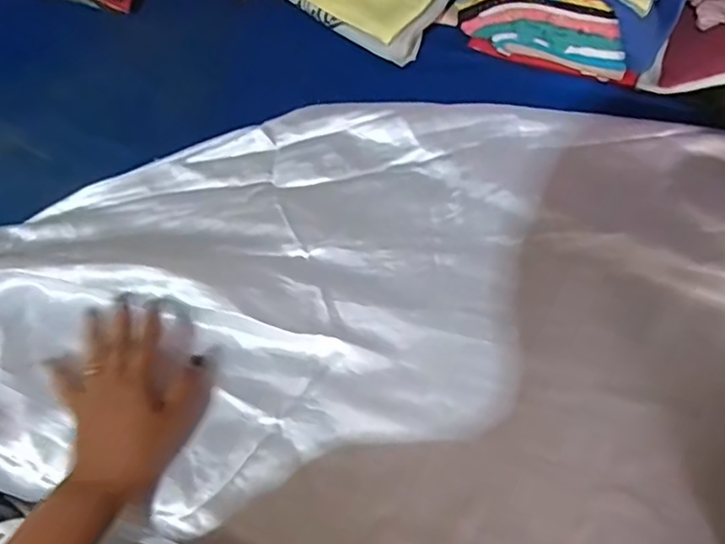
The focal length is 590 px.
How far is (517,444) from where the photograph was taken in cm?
47.6

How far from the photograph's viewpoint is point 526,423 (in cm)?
48.4

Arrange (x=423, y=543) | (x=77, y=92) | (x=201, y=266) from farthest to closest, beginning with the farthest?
(x=77, y=92)
(x=201, y=266)
(x=423, y=543)

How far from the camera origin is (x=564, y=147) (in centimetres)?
60.1

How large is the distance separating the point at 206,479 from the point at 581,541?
0.976 feet

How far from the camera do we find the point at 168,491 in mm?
473

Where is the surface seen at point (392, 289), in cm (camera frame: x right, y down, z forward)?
(2.9, 1.7, 55.4)

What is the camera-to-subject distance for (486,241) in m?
0.566

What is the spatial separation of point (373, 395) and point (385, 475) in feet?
0.223

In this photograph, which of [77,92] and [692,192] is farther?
[77,92]

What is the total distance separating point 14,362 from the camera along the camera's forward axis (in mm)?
527

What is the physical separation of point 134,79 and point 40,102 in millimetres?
117

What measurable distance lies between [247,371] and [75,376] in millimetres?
138

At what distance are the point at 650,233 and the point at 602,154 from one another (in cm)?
9.5

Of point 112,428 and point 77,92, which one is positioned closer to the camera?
point 112,428

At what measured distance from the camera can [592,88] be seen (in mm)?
659

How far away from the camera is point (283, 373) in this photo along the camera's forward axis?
52.9 centimetres

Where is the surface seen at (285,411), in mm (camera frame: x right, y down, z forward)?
(-66, 120, 510)

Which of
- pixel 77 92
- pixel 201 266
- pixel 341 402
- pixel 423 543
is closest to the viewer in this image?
pixel 423 543

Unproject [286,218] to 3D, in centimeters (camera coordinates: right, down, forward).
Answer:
(-7.4, -5.2, 58.5)

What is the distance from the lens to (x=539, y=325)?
0.523 m

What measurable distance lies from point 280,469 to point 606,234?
0.368 metres

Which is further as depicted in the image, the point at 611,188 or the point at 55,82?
the point at 55,82
